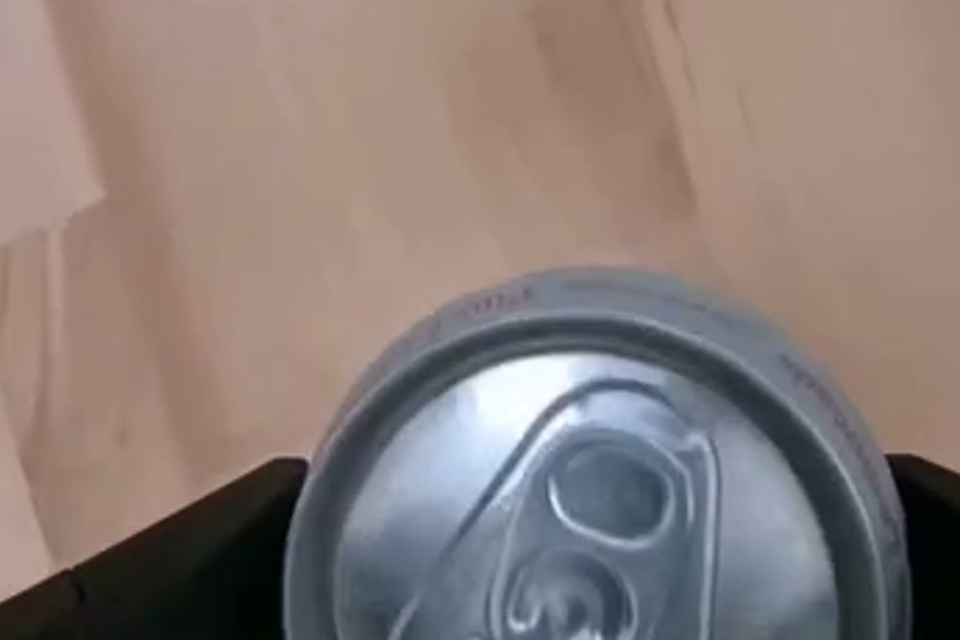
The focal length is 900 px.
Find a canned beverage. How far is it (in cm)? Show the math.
Location: (594, 582)
Endpoints: (290, 549), (902, 549)
Size in pixels = 902 - 290 = 612 px
Physical size ≈ 5.7 cm
Distance from the camera = focal length * physical size / size in pixels = 900 * 5.7 / 612 = 8.4 cm
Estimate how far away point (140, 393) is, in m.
0.23
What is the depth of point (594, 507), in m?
0.08
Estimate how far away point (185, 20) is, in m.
0.23
